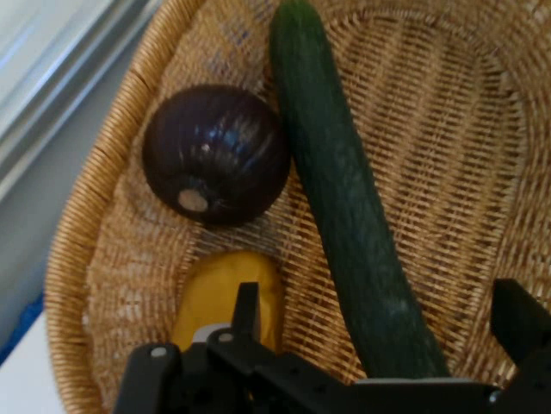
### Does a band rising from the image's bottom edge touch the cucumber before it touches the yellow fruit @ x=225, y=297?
no

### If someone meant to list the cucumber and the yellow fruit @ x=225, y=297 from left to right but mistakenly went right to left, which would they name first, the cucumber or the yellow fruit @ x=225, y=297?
the cucumber

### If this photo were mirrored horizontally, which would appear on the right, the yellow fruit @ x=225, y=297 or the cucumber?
the yellow fruit

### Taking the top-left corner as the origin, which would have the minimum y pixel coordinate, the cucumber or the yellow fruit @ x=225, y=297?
the cucumber

